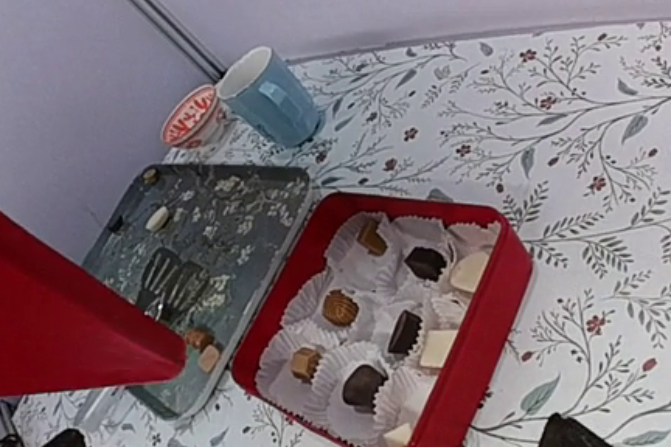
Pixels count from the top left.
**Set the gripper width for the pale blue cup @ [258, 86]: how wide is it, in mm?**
approx. 72 millimetres

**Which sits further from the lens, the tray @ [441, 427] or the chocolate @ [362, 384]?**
the chocolate

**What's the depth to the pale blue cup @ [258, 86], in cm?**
approx. 56.5 centimetres

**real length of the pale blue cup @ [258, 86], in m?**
approx. 0.129 metres

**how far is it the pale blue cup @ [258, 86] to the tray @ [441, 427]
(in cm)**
approx. 39.9 centimetres

